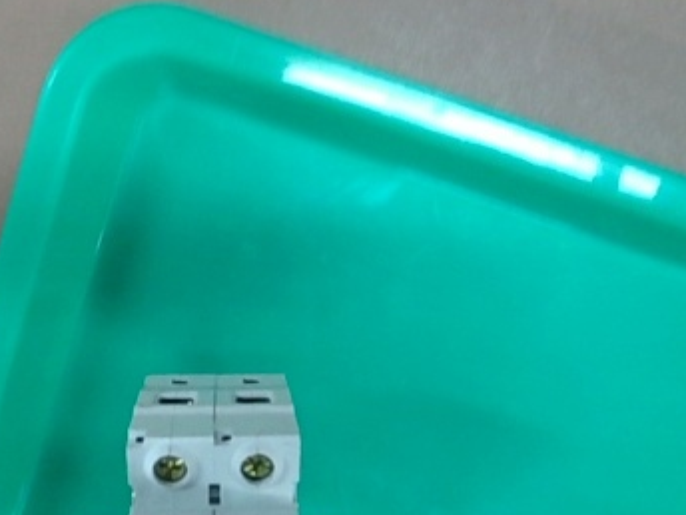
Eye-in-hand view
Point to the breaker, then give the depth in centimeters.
216,498, 15.4 centimetres
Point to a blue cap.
no blue cap visible
